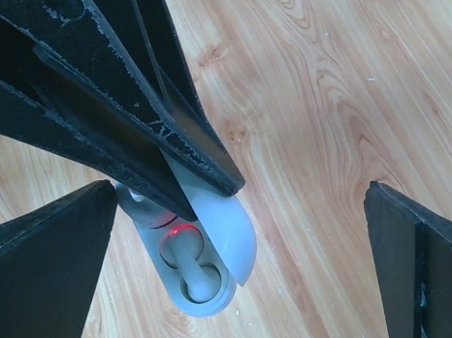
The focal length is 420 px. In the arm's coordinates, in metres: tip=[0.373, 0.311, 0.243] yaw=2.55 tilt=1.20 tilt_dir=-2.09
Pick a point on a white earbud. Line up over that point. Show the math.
White earbud: pixel (182, 243)
Going straight down, the gripper lands at: (235, 192)
Offset right in the image ≈ -0.019 m
Offset up in the image ≈ -0.019 m
Image right, in the arm's axes = (cos(yaw), sin(yaw)) = (cos(2.55), sin(2.55)) = (-0.830, 0.558)
Image up, in the arm's axes = (-sin(yaw), cos(yaw)) = (-0.558, -0.830)
Move = offset right · image right + offset up · image up = -0.019 · (-0.830, 0.558) + (-0.019) · (-0.558, -0.830) = (0.026, 0.005) m
Target = tip + move = (0.373, 0.311) + (0.026, 0.005) = (0.399, 0.316) m
Distance to move = √(0.026² + 0.005²) = 0.026 m
Lined up to begin with (within 0.02 m)? 0.026 ≥ 0.02, so no
